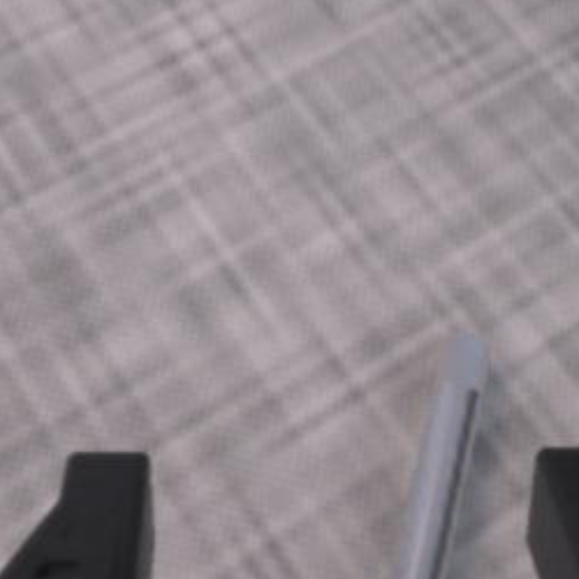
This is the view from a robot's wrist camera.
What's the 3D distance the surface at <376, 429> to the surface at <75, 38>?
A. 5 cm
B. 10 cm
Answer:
B
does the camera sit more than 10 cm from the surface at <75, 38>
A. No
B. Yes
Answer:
B
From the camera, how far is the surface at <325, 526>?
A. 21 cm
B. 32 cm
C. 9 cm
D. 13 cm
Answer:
A
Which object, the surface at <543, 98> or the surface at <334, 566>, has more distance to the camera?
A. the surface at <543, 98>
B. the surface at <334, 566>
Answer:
A
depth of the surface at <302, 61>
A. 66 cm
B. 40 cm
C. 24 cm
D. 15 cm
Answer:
C
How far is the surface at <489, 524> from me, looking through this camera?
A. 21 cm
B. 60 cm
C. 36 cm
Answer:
A
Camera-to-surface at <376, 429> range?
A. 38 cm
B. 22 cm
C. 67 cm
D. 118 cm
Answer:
B
